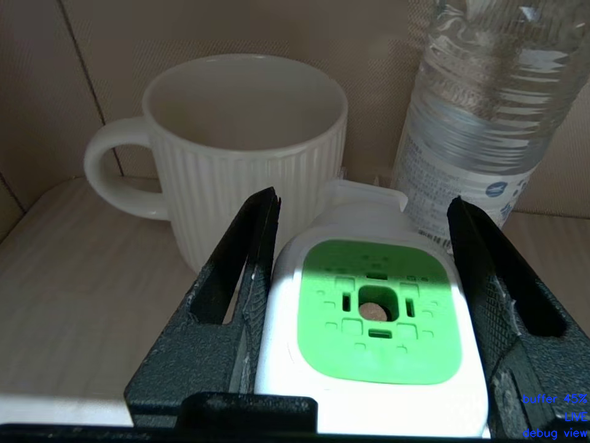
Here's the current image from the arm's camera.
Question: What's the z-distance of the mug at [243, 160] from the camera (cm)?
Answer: 16.7 centimeters.

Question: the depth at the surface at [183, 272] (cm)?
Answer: 24.5 centimeters.

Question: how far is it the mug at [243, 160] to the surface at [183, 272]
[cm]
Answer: 10.6 centimeters.

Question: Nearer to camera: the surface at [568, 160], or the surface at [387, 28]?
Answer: The surface at [387, 28].

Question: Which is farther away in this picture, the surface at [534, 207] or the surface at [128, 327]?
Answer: The surface at [534, 207].

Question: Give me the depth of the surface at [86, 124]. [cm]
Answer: 24.8 centimeters.

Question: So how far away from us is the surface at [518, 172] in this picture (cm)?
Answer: 17.6 centimeters.

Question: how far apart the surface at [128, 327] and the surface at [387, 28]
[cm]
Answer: 20.7 centimeters.

